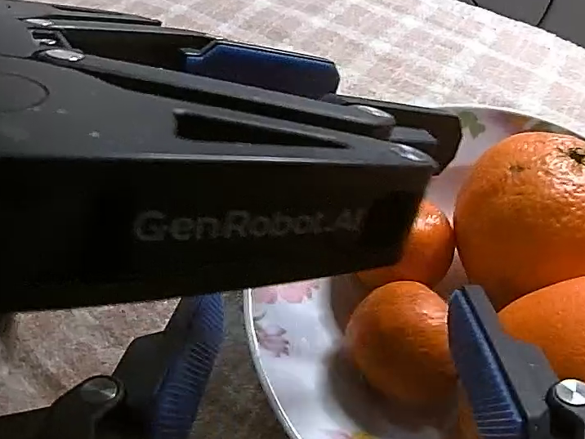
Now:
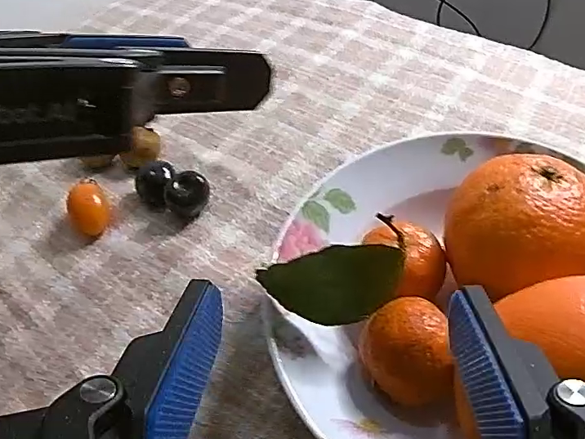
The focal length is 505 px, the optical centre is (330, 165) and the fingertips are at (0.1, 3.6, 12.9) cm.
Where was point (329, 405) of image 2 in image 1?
[317, 411]
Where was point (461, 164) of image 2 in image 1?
[473, 141]
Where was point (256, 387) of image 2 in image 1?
[232, 384]
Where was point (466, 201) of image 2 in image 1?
[485, 181]
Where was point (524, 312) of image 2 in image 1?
[549, 312]
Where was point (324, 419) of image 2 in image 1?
[311, 429]
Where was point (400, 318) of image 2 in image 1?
[394, 300]
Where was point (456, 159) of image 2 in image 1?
[467, 134]
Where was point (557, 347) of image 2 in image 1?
[581, 353]
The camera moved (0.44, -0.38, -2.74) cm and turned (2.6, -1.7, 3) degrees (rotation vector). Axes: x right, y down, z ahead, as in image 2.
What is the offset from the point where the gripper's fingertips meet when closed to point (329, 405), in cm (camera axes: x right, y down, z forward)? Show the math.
Same point in image 1: (317, 411)
Lens distortion: large, but it has little effect on this depth
With the camera's turn undone = (317, 411) rotated by (-2.6, 1.7, -3) degrees = (346, 440)
Disparity in y = 440 − 405 = 35 px
Pixels from centre = 440 − 165 = 275 px
Depth = (focal length × move down − pixels from centre × move ahead) ÷ disparity = (505 × (-0.38) − 275 × (-2.74)) ÷ 35 = (-191.9 − (-753.5)) ÷ 35 = 561.6 ÷ 35 = 16.0 cm
Right of the camera ≈ 0.0 cm
Down from the camera ≈ 8.2 cm
Offset = (right, down, depth) − fingertips = (0.0, 8.2, 16.0) − (0.1, 3.6, 12.9) = (-0.1, 4.6, 3.1) cm
Between the fingers? no
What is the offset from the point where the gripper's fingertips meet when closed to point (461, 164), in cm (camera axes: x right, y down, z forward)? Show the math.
Same point in image 1: (473, 141)
Lens distortion: small
With the camera's turn undone = (473, 141) rotated by (-2.6, 1.7, -3) degrees = (488, 156)
Disparity in x = 488 − 461 = 27 px
Pixels from centre = 488 − 330 = 158 px
Depth = (focal length × move right − pixels from centre × move ahead) ÷ disparity = (505 × 0.44 − 158 × (-2.74)) ÷ 27 = (222.2 − (-432.92)) ÷ 27 = 655.12 ÷ 27 = 24.3 cm
Right of the camera = (x − centre x) × depth ÷ focal length = (461 − 330) × 24.3 ÷ 505 = 6.3 cm
Down from the camera = (y − centre y) × depth ÷ focal length = (164 − 165) × 24.3 ÷ 505 = 0.0 cm
Offset = (right, down, depth) − fingertips = (6.3, 0.0, 24.3) − (0.1, 3.6, 12.9) = (6.2, -3.6, 11.4) cm
Between the fingers? no
